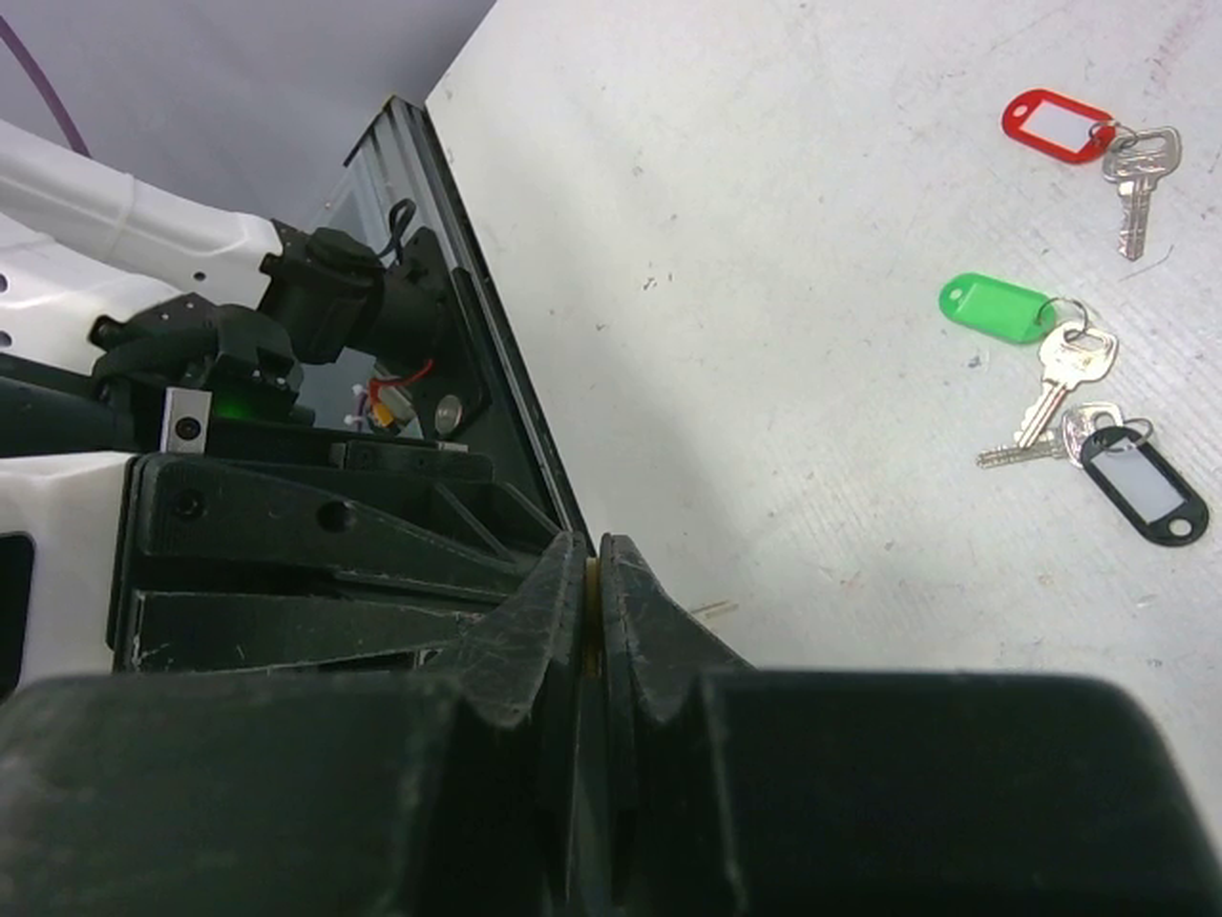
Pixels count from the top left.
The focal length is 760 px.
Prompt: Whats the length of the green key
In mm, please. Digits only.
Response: 47

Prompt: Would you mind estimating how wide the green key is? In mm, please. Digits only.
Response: 22

